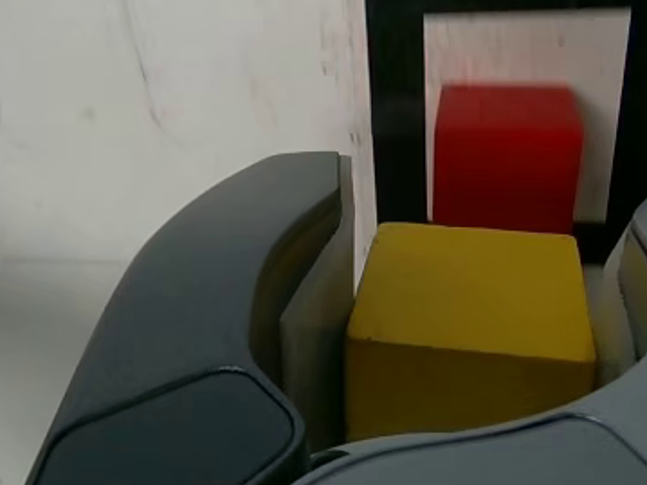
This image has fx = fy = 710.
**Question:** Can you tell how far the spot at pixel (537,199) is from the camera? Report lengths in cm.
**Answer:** In camera coordinates, the spot at pixel (537,199) has a depth of 18.9cm.

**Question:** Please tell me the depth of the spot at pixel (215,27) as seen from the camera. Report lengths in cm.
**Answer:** The z-distance from the camera to the spot at pixel (215,27) is 23.1cm.

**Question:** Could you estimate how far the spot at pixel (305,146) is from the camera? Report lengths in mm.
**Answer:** The estimated depth of the spot at pixel (305,146) from the camera is 247mm.

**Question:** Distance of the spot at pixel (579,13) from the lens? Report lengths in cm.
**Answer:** From the lens, the spot at pixel (579,13) is about 20.9cm away.

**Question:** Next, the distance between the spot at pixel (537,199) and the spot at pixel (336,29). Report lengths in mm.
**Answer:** Taking depth into account, the spot at pixel (537,199) and the spot at pixel (336,29) are 85mm apart.

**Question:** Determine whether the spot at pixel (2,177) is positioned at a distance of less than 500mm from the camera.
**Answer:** yep

